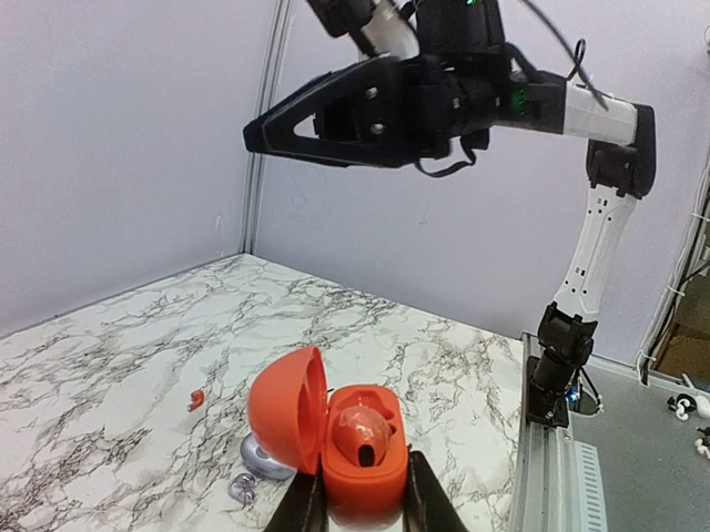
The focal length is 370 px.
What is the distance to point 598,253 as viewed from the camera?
1.443 feet

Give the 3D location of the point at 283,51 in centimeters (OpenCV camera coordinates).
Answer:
(-19.9, -56.3, 82.4)

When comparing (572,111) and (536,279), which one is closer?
(572,111)

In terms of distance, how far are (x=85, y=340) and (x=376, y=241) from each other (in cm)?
62.2

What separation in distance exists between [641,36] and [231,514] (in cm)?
99.8

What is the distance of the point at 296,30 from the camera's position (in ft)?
2.619

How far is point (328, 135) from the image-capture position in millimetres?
227

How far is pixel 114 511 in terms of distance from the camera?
0.779ft

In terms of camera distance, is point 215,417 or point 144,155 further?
point 144,155

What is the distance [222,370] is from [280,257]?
52.4cm

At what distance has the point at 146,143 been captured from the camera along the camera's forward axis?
23.78 inches

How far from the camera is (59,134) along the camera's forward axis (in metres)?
0.433

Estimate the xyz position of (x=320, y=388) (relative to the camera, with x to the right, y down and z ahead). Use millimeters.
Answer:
(-11, 31, 97)

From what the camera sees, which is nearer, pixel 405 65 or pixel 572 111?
pixel 405 65

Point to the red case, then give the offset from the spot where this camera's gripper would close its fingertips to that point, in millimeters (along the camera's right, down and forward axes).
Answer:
(361,449), offset (-1, -15, -17)

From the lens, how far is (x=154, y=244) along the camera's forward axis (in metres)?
0.697

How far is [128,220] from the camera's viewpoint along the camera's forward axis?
61.8 cm

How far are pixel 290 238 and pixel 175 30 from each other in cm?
57.0
